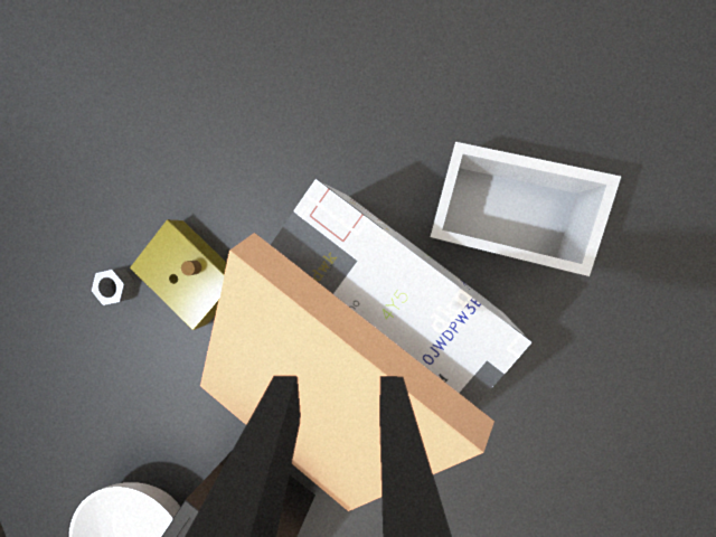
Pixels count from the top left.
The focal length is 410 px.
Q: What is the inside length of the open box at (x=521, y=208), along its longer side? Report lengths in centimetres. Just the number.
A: 7.7
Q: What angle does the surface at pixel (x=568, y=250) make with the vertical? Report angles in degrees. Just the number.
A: 0
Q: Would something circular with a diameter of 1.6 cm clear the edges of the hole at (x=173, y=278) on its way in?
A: No.
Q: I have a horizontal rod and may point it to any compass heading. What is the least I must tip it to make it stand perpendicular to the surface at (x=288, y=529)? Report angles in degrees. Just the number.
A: 0
